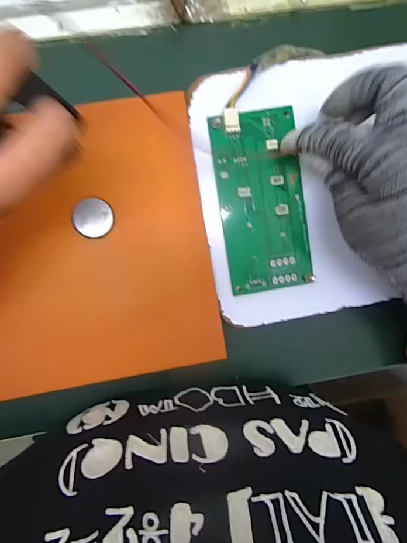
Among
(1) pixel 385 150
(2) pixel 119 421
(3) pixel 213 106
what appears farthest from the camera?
(3) pixel 213 106

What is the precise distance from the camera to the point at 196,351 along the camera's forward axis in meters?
0.28

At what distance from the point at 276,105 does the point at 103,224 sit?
15.8cm

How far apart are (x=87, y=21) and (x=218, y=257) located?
7.97 inches

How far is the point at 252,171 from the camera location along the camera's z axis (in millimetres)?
282

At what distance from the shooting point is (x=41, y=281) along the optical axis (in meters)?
0.25

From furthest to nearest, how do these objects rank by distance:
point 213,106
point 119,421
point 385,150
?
point 213,106 > point 119,421 > point 385,150

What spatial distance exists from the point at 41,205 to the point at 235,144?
0.483 ft

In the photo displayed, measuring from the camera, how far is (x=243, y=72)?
0.28 meters

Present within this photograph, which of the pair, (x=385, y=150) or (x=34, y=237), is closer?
(x=385, y=150)

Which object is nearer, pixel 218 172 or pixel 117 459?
pixel 117 459

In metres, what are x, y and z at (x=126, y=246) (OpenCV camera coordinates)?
(-0.058, -0.019, 0.273)

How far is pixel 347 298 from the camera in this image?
0.30 m

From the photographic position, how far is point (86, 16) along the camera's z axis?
0.28 m

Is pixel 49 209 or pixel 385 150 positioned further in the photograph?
pixel 49 209

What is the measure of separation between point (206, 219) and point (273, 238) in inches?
2.10

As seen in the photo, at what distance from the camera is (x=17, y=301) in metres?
0.25

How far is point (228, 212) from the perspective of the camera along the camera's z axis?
0.28m

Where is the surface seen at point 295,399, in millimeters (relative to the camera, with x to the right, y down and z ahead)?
(65, 92, 266)

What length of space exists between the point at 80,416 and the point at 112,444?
41 mm

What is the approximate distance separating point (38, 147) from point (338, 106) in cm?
19.0

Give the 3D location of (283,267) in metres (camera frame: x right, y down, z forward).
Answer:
(0.062, -0.003, 0.290)

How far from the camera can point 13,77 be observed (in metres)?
0.15
